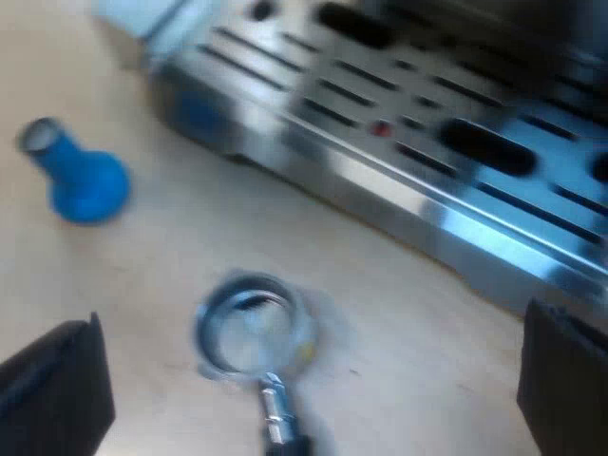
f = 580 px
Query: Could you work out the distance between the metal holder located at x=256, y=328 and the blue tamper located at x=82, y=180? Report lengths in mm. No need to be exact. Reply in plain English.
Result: Around 138 mm.
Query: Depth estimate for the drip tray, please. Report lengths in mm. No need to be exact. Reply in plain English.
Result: It's about 304 mm away.
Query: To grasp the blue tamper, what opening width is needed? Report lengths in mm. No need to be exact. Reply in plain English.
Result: Just about 42 mm.
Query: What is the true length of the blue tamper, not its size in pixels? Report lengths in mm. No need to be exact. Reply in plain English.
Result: Somewhere around 75 mm.
